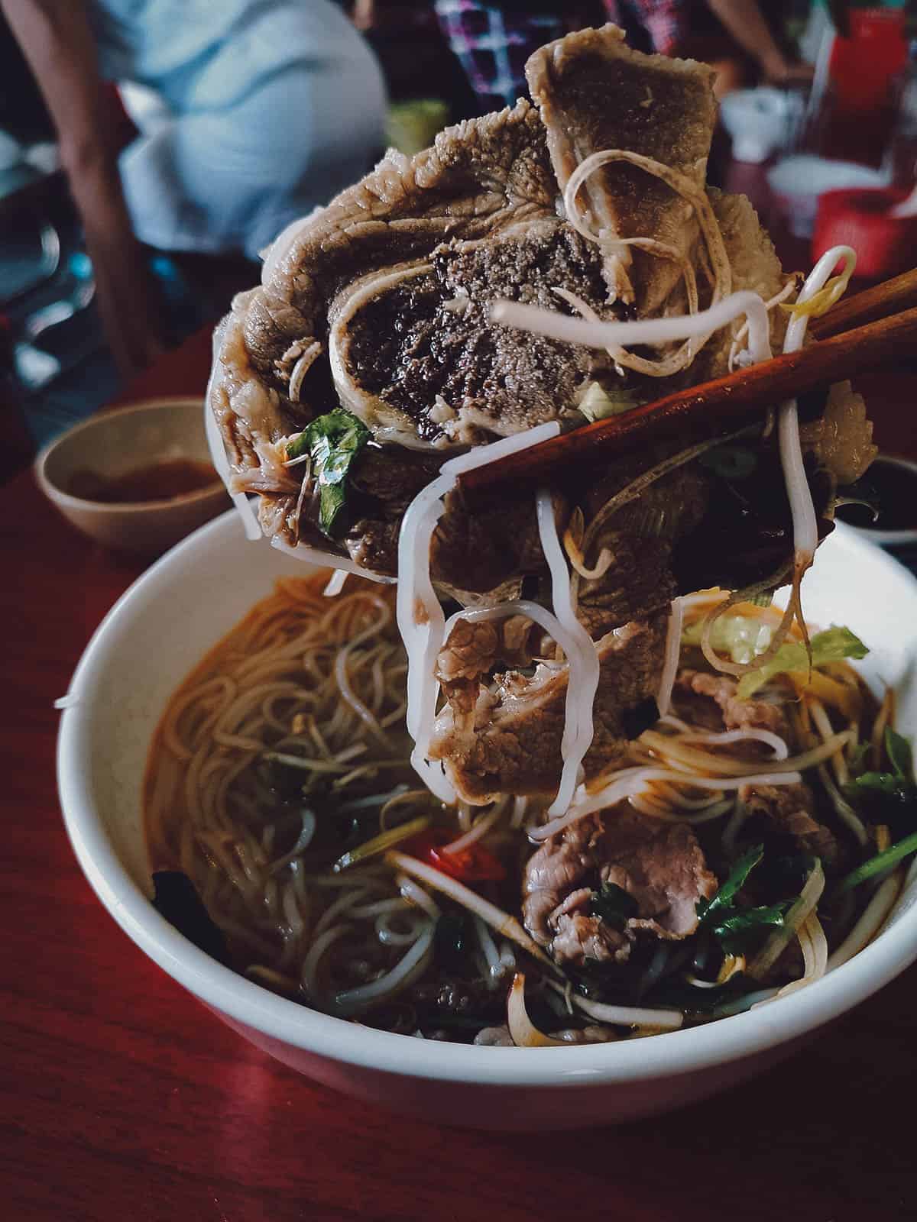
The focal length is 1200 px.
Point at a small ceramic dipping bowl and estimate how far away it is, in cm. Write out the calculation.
Location: (134, 474)
Opposite edges: (40, 482), (215, 472)
Apparent span = √((215 − 40)² + (482 − 472)²) = 175 px
Actual span ≈ 8.0 cm
Depth = focal length × actual span ÷ apparent span = 1200 × 8.0 ÷ 175 = 54.9 cm
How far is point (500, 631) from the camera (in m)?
0.311
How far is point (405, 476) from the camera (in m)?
0.285
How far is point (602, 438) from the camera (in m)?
0.272
